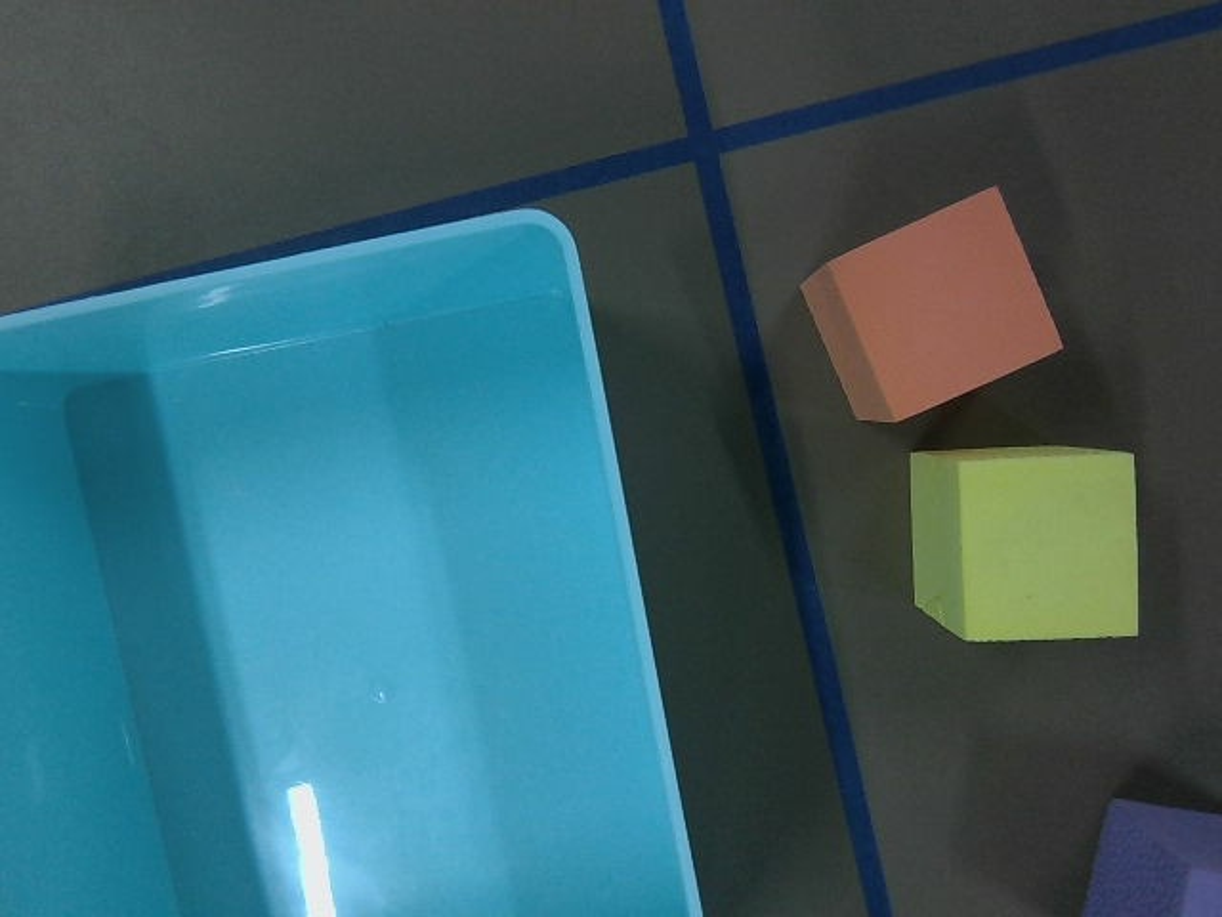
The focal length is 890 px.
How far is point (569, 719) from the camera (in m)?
0.372
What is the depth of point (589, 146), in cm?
35.8
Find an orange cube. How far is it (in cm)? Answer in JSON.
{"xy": [930, 310], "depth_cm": 30.3}
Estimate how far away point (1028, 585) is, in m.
0.308
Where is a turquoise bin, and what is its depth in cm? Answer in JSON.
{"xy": [329, 660], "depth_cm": 37.4}
